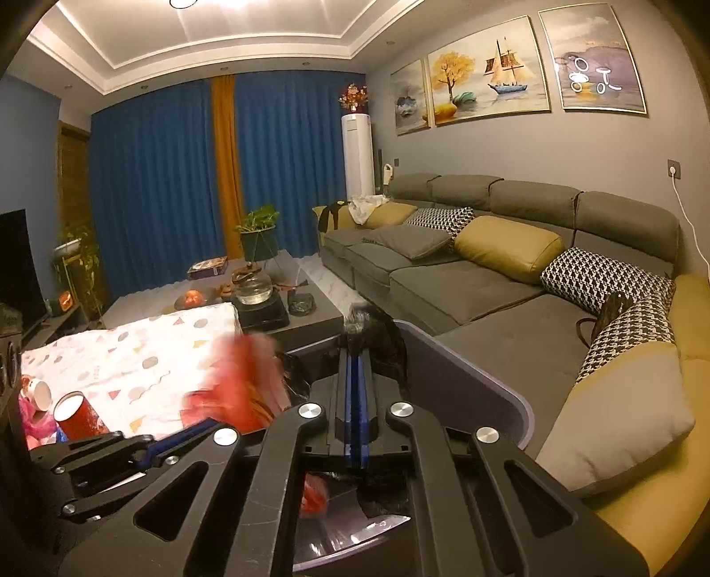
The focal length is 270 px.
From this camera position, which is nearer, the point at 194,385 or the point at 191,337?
the point at 194,385

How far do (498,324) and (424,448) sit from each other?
0.939 m

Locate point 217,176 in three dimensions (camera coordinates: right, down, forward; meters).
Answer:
(-1.551, -1.299, 2.663)

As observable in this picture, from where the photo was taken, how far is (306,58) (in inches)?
89.57

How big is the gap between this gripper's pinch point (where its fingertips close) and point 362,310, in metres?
0.028

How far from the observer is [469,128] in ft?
5.893

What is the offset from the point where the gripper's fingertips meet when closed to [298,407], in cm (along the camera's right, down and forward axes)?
(-1.9, 0.1, -4.9)

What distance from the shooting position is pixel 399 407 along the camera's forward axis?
0.260 feet

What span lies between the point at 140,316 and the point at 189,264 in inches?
38.56

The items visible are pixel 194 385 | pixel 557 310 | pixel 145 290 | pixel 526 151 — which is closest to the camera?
pixel 194 385

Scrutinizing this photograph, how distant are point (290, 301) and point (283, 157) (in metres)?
2.496

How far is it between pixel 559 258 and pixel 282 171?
2.936m

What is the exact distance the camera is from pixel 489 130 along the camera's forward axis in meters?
1.628

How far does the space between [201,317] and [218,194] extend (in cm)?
279.2

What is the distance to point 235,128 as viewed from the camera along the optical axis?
2552 millimetres

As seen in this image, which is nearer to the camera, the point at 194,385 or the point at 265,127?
the point at 194,385

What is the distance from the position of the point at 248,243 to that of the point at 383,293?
835 millimetres

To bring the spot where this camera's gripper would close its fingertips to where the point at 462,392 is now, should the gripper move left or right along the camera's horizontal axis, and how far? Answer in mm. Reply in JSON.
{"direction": "right", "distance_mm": 100}

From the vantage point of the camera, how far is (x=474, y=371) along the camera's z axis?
215 millimetres

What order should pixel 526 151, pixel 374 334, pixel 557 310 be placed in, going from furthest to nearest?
1. pixel 526 151
2. pixel 557 310
3. pixel 374 334

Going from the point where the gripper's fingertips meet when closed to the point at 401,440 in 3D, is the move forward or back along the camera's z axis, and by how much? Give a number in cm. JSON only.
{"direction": "back", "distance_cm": 5.9}

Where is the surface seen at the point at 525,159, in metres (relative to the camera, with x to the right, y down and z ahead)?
(1.165, -0.888, 1.434)

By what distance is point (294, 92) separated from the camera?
2.659 meters

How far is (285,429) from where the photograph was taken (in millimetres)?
70

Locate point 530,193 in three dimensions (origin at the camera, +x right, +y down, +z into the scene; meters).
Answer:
(1.059, -0.582, 1.314)

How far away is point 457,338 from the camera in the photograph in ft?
2.657
